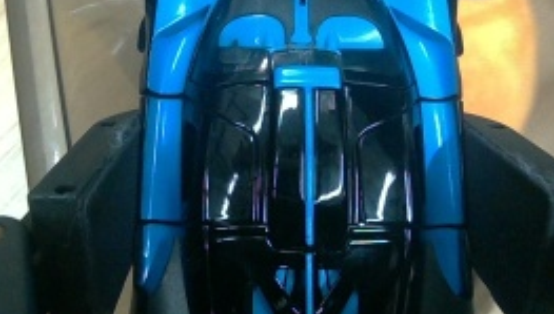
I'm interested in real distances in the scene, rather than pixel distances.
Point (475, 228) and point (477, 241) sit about 0.2 centimetres from each other.
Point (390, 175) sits 8.3 centimetres from the camera.
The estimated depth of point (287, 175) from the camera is 7.9 centimetres.
